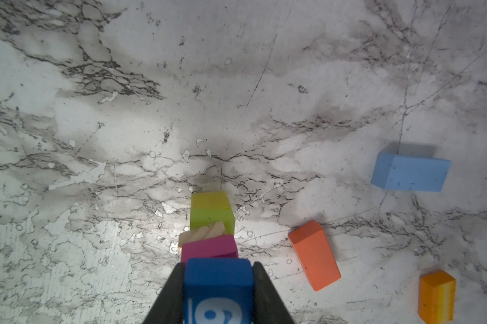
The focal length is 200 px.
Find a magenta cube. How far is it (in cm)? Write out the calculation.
Location: (218, 247)
Edges: (181, 253), (236, 245)
Size in the image = √((236 - 181)² + (253 - 245)²) = 56 px
Actual size ≈ 3.0 cm
Distance from the camera = focal length · actual size / size in the image = 200 · 3.0 / 56 = 10.7 cm
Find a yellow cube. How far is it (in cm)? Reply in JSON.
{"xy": [436, 283], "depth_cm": 21.8}
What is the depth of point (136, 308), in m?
0.194
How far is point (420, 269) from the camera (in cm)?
22.7
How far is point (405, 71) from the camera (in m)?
0.169
